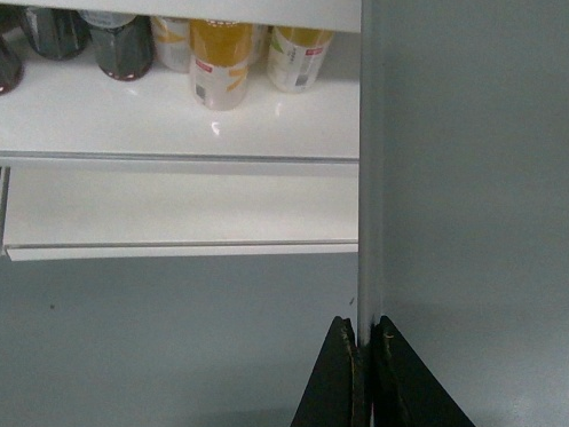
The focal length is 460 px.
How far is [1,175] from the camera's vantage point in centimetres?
76.5

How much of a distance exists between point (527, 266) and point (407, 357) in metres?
0.051

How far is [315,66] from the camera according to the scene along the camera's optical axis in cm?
53.9

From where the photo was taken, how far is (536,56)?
0.127 m

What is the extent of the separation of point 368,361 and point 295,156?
0.489 meters

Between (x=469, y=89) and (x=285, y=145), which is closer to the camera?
(x=469, y=89)

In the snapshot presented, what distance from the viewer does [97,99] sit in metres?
0.546

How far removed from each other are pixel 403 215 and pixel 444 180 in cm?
1.4

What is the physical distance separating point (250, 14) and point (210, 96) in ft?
0.831

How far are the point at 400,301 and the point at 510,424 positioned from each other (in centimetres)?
3.8

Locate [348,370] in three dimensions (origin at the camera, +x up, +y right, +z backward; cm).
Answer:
(-2.7, 1.1, -7.8)

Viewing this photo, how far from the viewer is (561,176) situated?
119 mm

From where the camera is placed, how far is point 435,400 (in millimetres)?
70

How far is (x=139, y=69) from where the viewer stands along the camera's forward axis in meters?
0.552

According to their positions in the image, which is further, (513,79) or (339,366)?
(513,79)

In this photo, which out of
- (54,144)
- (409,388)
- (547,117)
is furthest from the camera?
(54,144)

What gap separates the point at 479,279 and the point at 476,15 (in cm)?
7.6

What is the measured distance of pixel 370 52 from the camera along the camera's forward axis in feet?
0.383

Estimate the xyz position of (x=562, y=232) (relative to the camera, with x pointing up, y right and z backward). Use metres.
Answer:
(-0.005, 0.072, -0.114)

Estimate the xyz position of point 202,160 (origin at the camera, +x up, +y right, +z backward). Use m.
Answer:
(0.062, -0.096, -0.550)

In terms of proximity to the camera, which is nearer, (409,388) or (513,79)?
(409,388)

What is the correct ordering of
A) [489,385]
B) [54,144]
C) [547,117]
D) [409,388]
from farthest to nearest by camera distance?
[54,144] > [547,117] > [489,385] > [409,388]

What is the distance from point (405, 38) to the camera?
0.123 metres
